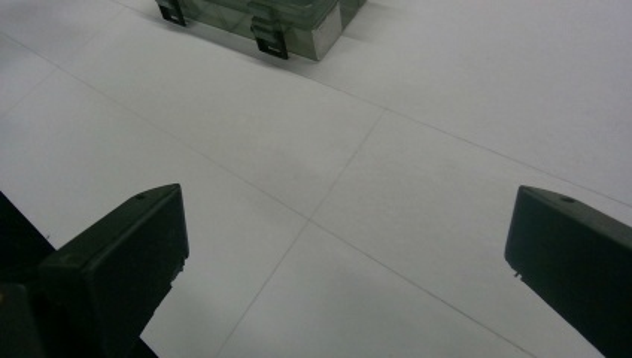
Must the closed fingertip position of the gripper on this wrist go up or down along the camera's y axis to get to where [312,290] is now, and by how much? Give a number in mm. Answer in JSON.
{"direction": "down", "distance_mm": 56}

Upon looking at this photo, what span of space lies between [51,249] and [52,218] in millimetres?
25

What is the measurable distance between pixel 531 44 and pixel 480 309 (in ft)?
0.61

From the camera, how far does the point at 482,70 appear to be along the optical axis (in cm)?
22.3

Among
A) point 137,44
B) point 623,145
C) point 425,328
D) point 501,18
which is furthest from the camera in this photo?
point 137,44

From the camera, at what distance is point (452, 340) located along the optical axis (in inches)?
6.20

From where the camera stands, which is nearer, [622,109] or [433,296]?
[433,296]

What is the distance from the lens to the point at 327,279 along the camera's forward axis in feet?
0.59

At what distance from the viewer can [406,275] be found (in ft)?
0.57

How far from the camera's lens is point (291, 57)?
0.859 feet

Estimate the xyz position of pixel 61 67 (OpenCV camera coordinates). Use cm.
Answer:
(-24.9, -10.8, 31.5)

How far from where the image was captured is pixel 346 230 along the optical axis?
192 mm

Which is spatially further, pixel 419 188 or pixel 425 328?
pixel 419 188

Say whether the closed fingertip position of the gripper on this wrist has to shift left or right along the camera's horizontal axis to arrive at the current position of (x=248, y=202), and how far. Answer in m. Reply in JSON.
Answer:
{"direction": "left", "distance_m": 0.053}

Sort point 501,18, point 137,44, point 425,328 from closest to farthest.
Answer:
point 425,328
point 501,18
point 137,44

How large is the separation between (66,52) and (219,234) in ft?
0.91

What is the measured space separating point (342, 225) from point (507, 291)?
0.09 meters

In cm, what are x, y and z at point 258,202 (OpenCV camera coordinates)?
(-3.7, 1.5, 21.1)

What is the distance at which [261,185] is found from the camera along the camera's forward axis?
0.707 ft

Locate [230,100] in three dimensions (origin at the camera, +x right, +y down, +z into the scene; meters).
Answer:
(-0.067, -0.061, 0.254)

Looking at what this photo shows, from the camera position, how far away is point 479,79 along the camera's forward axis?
0.723ft

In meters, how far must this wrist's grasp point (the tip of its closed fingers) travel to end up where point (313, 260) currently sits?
0.09

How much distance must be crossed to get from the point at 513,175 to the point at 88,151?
0.31 meters

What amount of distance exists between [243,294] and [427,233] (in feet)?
0.36

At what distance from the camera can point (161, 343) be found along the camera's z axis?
0.598ft

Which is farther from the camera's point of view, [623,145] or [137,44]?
[137,44]

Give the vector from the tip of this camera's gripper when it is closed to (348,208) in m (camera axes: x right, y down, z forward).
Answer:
(0.011, 0.011, 0.085)
